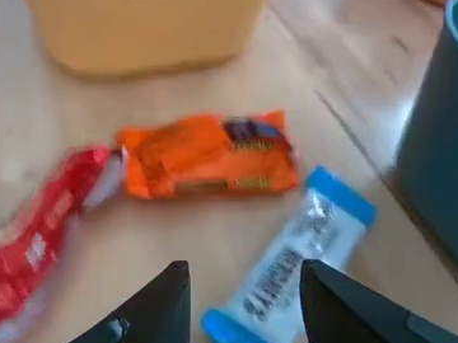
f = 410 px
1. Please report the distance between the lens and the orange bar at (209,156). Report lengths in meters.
roughly 0.177 meters
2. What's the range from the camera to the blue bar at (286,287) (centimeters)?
roughly 14.9 centimeters
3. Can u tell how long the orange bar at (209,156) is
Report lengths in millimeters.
roughly 74 millimeters
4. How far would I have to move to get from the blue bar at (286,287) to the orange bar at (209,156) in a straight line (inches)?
roughly 2.5 inches
